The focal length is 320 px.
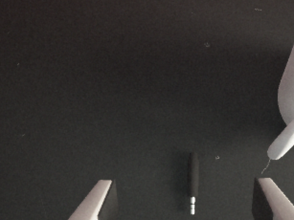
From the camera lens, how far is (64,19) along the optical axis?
326mm

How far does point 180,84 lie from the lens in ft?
0.888

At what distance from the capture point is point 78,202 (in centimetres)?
26.6

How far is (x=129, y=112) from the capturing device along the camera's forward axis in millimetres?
276

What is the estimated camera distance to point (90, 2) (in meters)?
0.323

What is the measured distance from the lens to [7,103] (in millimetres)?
316

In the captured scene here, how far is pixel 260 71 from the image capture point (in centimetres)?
25.5

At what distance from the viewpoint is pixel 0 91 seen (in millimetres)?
323
